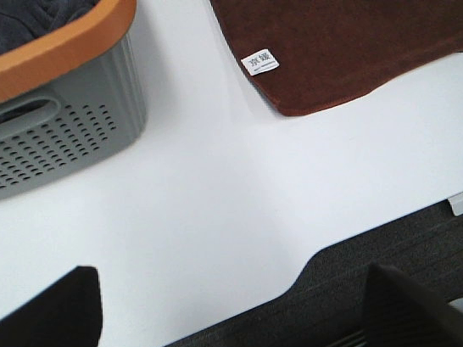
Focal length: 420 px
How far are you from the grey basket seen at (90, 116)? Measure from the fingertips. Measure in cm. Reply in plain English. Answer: Distance from the claw tips to the grey basket seen at (90, 116) is estimated at 24.0 cm.
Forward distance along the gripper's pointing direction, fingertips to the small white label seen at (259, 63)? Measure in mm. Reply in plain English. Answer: Depth-wise, along the approach, the small white label seen at (259, 63) lies in front of the fingers by 360 mm.
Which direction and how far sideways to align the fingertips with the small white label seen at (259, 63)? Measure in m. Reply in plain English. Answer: The sideways correction needed to align the end effector with the small white label seen at (259, 63) is 0.034 m right.
